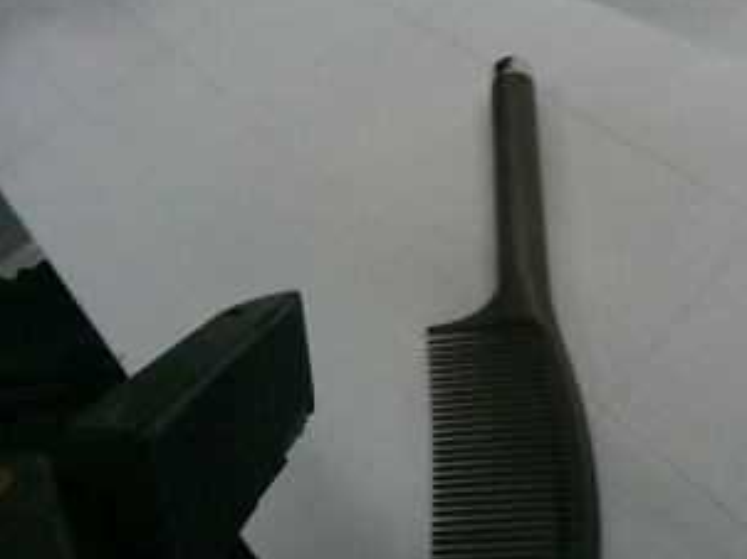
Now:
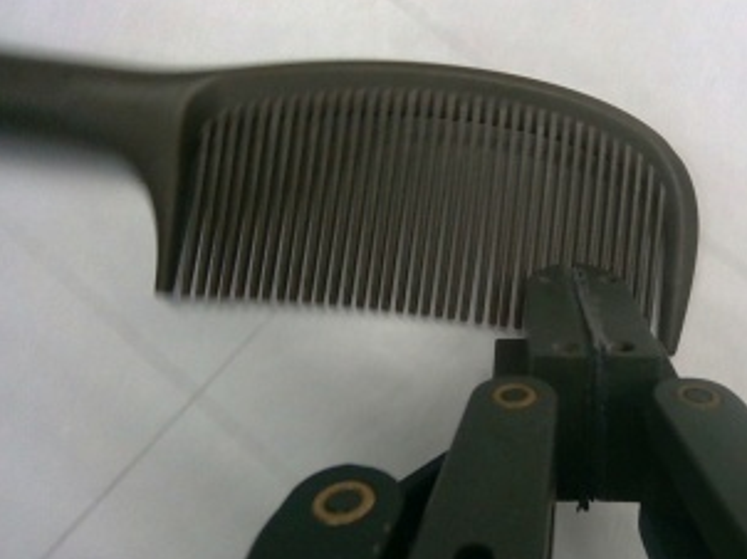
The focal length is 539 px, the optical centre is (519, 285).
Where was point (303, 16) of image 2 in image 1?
[634, 197]
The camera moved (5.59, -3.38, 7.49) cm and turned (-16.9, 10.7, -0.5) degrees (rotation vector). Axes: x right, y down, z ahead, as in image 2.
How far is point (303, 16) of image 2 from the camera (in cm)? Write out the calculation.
Match in image 1: (634, 197)
Lens distortion: small
Corrected for the turn = (634, 197) rotated by (16.9, -10.7, 0.5) degrees = (539, 25)
Disparity in x = 539 - 303 = 236 px
Pixels from centre = 539 - 519 = 20 px
Depth = (focal length * move right - pixels from centre * move ahead) / disparity = (539 * 5.59 - 20 * 7.49) / 236 = (3013.01 - 149.8) / 236 = 2863.21 / 236 = 12.1 cm
